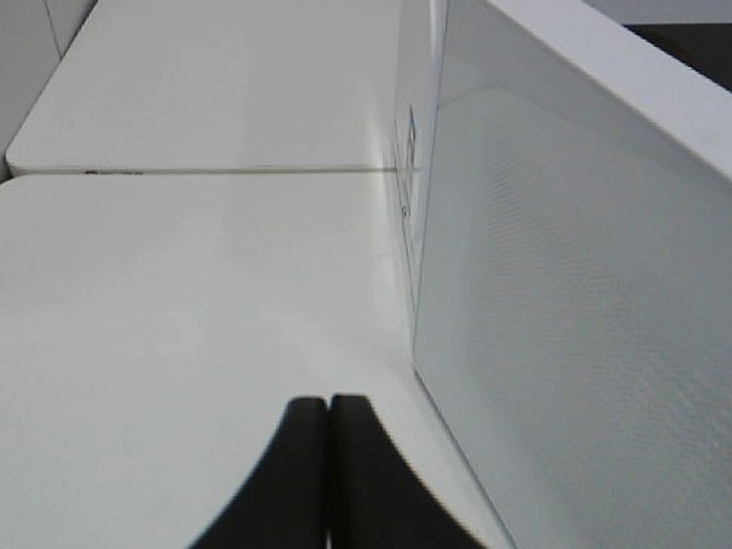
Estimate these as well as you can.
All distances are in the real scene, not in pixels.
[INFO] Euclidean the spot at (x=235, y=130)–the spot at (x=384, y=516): 64.2 cm
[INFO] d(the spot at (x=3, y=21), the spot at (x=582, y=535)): 64.0 cm
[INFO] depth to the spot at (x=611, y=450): 26.4 cm
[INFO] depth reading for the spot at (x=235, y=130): 68.9 cm
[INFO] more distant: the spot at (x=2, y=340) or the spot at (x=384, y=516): The spot at (x=2, y=340)
